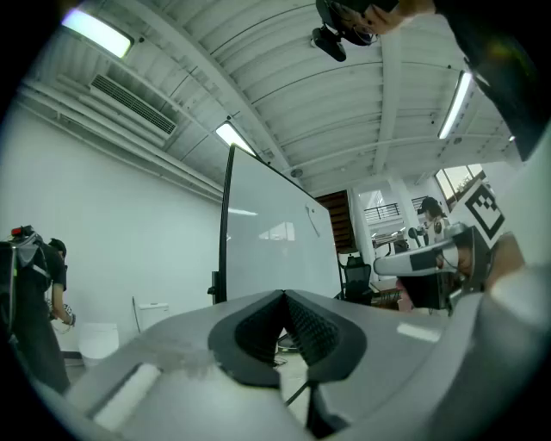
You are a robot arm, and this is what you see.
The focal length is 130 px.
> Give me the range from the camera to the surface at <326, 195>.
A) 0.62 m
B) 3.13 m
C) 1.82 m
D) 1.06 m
B)
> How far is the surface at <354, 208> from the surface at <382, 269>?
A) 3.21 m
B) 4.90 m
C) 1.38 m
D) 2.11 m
A)
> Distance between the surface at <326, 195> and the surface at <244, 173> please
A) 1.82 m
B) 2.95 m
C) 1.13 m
B)
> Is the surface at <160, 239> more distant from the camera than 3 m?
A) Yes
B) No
B)
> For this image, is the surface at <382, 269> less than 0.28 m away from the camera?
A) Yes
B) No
A)
